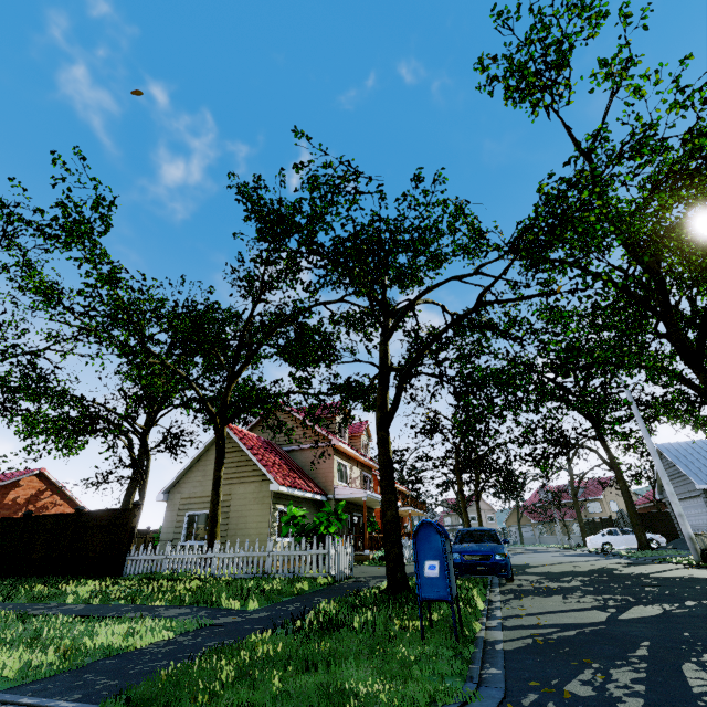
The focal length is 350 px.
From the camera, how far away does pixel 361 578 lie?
11.3m

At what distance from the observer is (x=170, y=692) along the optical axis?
2951 mm

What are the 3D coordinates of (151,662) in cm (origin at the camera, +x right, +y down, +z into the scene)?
(-219, 335, 384)

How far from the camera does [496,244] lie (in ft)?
47.2

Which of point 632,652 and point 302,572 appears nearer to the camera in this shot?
point 632,652

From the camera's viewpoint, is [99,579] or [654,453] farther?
[654,453]

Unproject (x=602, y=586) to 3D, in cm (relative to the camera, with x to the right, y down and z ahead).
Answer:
(603, 563, 856)

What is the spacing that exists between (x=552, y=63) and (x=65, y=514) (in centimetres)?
2298

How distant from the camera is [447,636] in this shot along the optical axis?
13.6ft

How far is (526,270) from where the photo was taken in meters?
12.1

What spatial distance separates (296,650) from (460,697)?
202 centimetres

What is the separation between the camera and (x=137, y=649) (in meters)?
4.37

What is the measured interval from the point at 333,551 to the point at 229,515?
778 centimetres

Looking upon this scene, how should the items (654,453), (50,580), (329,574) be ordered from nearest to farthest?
1. (329,574)
2. (50,580)
3. (654,453)

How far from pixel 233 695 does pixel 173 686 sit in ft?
2.12

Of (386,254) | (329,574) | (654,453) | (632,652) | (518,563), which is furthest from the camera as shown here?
(518,563)

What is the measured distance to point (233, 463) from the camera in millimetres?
17375

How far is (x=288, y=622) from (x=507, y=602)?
14.5ft

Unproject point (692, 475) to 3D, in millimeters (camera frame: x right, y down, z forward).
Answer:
(21671, 7813, 22625)

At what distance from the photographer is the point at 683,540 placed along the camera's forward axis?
2408 centimetres

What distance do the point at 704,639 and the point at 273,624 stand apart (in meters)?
5.28

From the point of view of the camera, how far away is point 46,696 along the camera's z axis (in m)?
3.05

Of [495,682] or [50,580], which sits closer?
[495,682]
